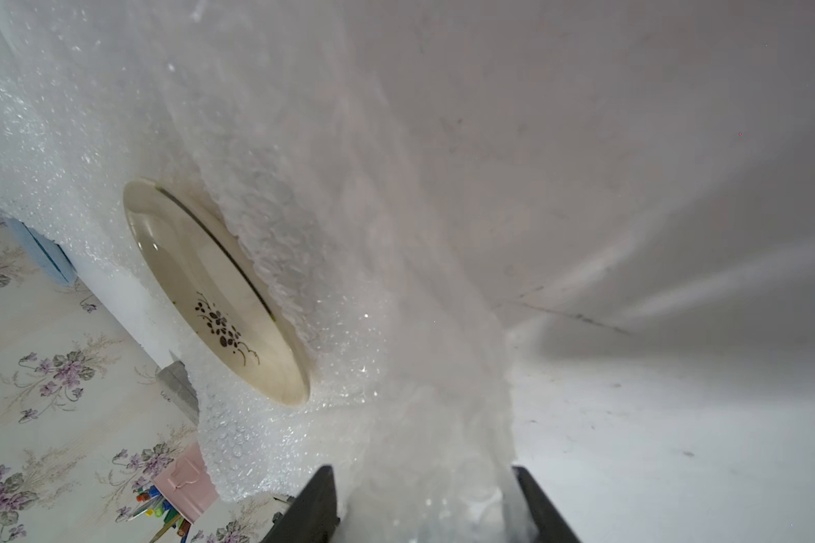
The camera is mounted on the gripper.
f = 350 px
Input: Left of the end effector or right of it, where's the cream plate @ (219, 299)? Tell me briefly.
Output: Confirmed: left.
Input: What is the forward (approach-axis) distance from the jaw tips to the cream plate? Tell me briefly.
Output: 14.7 cm along the approach axis.
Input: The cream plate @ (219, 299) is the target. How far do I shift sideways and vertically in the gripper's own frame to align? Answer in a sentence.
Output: The gripper should go 13.7 cm left and 2.4 cm down.
